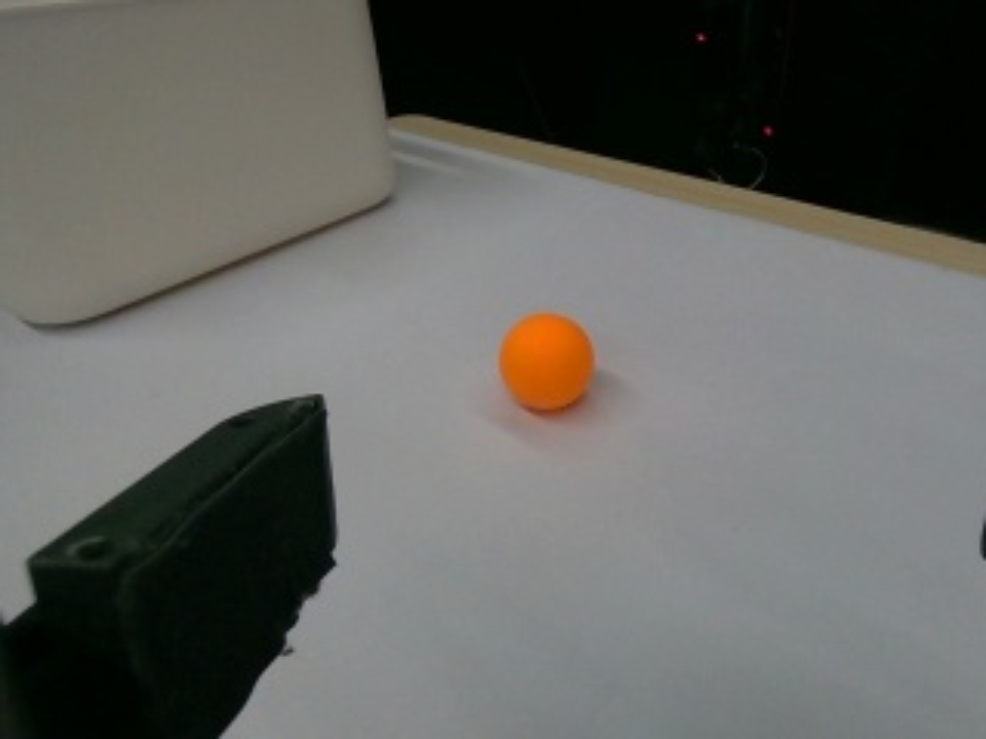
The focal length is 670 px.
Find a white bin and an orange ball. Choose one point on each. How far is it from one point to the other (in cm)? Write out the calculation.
White bin: pixel (161, 127), depth ≈ 34.1 cm
Orange ball: pixel (550, 355), depth ≈ 26.6 cm
Difference in the image plane ≈ 23.6 cm
Depth difference = 34.1 - 26.6 = 7.5 cm
Total distance = sqrt(difference in the image plane^2 + depth difference^2) = sqrt(23.6^2 + 7.5^2) = 24.8 cm
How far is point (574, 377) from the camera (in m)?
0.27
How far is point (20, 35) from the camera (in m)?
0.29
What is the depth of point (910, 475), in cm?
25.1
